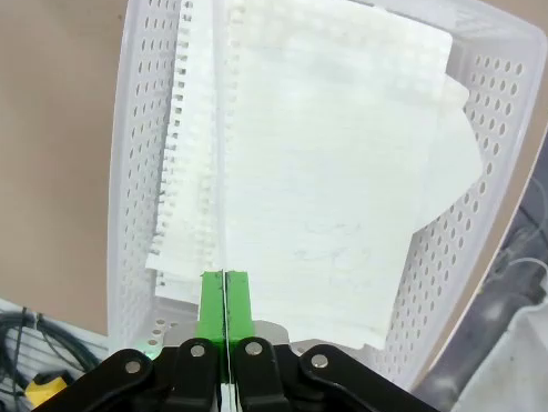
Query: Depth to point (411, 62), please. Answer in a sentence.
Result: Point (411, 62) sits about 232 millimetres away.
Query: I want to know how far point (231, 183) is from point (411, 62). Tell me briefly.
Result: roughly 141 millimetres
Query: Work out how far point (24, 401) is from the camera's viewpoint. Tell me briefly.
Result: Somewhere near 584 millimetres.
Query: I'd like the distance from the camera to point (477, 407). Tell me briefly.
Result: 1318 millimetres or so.
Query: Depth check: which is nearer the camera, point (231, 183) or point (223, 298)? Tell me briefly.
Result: Looks like point (223, 298).
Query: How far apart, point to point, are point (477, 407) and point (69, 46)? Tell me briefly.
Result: Somewhere around 1698 millimetres.
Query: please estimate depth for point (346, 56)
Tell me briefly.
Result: Looks like 232 millimetres.
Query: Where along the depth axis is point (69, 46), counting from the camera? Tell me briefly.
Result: Roughly 244 millimetres.
